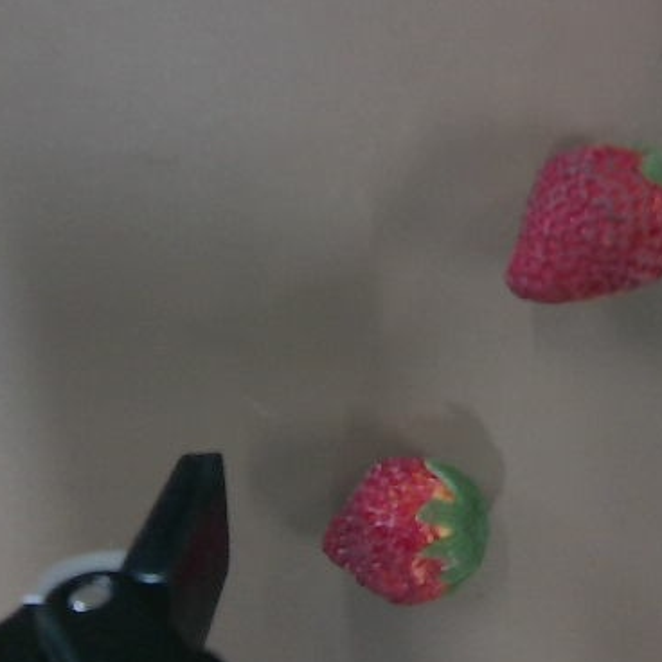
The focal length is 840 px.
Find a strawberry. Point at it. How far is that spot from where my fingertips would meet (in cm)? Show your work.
Where the fingertips would meet: pixel (458, 485), depth ≈ 15.9 cm
Strawberry: pixel (409, 535), depth ≈ 17.8 cm
Ahead = object depth - fingertip depth = 17.8 - 15.9 = 1.9 cm
Right of the fingertips ≈ -0.9 cm
Down from the fingertips ≈ 1.5 cm
Straight-line distance = √(ahead² + right² + down²) = √(1.9² + (-0.9)² + 1.5²) = 2.6 cm
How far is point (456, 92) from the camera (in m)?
0.18
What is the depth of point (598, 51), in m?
0.17
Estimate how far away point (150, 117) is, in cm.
17.8
